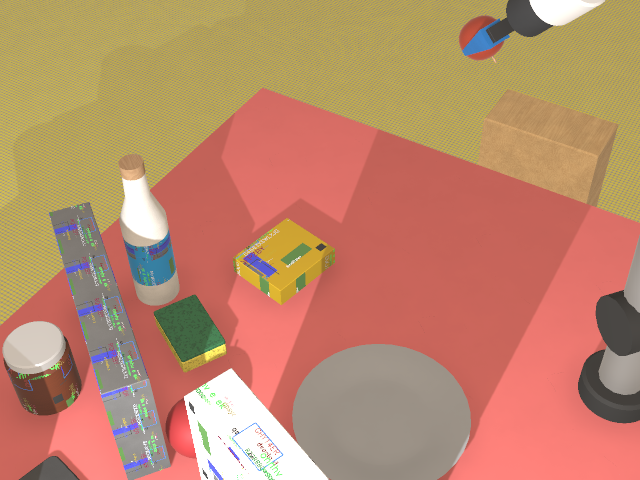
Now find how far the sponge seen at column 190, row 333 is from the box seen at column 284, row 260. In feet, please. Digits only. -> 0.6
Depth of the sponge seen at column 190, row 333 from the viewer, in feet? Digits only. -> 3.9
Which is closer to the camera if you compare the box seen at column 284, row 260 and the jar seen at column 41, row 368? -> jar
